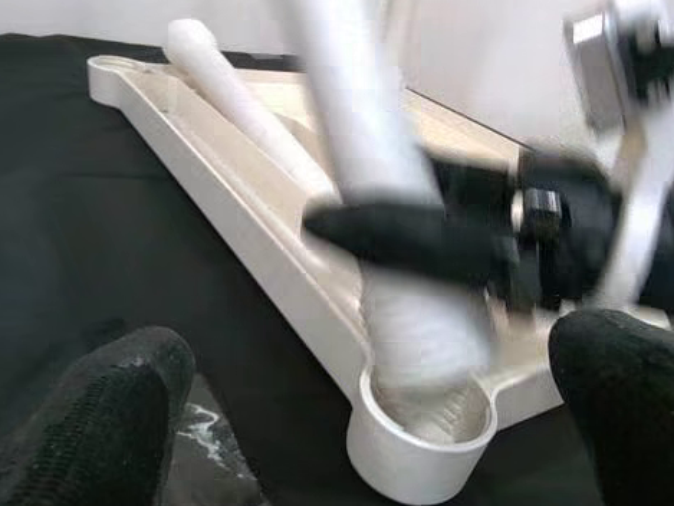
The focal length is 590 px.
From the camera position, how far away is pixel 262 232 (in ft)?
1.032

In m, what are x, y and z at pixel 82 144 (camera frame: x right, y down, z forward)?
(-0.190, -0.081, 0.437)

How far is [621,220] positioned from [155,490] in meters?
0.159

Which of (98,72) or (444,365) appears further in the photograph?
(98,72)

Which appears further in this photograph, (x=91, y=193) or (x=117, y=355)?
(x=91, y=193)

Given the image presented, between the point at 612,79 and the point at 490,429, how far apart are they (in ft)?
0.400

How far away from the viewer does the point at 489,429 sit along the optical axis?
0.675ft

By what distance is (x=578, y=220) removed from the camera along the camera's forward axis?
18.2 centimetres

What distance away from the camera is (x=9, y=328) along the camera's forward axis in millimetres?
264

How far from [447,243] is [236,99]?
13.51 inches

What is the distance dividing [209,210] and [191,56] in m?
0.171

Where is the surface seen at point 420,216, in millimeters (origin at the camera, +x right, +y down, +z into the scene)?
(25, -11, 179)

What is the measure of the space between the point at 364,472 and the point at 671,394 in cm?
17.5

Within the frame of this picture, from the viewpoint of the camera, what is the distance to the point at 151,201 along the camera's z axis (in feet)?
1.264

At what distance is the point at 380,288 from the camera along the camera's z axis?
200mm

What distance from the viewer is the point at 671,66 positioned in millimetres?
170

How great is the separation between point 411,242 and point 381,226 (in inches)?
0.41

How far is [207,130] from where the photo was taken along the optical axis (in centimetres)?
48.5

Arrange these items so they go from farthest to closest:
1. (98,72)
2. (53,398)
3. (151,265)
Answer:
(98,72) → (151,265) → (53,398)

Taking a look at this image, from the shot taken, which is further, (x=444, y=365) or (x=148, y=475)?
(x=444, y=365)

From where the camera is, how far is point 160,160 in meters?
0.439

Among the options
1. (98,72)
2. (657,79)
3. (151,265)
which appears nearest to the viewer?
(657,79)

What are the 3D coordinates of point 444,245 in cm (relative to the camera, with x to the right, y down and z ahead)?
(3.2, -0.2, 17.7)
